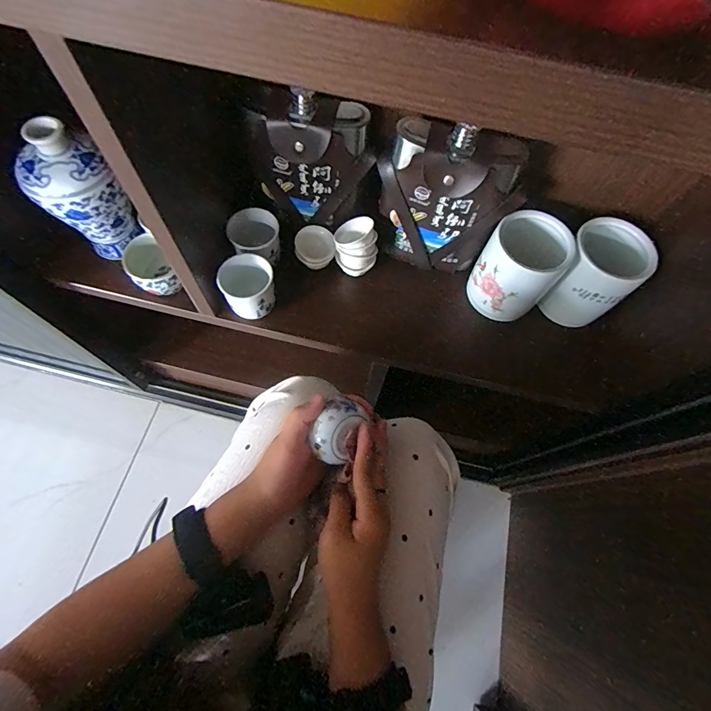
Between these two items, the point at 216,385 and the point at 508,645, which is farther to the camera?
the point at 216,385

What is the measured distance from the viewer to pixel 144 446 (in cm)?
84.4

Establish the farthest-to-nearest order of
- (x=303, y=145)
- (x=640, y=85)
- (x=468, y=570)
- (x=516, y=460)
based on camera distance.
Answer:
(x=468, y=570)
(x=516, y=460)
(x=303, y=145)
(x=640, y=85)

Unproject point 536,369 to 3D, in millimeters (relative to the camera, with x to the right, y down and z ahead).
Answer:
(284, 23, 613)

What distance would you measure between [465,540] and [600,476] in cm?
33.5

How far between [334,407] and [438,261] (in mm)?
307

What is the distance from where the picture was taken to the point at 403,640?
34.6cm

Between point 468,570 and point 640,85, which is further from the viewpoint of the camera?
point 468,570

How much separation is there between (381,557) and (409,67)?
358 mm

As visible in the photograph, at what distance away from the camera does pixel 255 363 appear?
2.844ft

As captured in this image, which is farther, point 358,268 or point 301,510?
point 358,268

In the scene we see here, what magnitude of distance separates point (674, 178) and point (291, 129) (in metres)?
0.443

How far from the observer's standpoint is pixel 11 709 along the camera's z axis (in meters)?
0.244

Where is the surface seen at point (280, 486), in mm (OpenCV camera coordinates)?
(-65, 113, 339)

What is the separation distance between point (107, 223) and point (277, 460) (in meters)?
0.389

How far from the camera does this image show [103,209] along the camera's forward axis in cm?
47.2

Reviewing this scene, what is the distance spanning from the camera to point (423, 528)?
1.256 feet

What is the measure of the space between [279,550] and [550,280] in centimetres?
43.0

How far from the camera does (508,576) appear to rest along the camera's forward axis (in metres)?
0.774

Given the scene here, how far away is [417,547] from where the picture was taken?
375 millimetres

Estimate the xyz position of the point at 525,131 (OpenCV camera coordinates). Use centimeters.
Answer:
(9.3, -12.2, 21.3)

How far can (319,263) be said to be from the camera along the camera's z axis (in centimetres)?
54.6

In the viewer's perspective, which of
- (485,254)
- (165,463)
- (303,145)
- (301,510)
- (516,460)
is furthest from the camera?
(165,463)
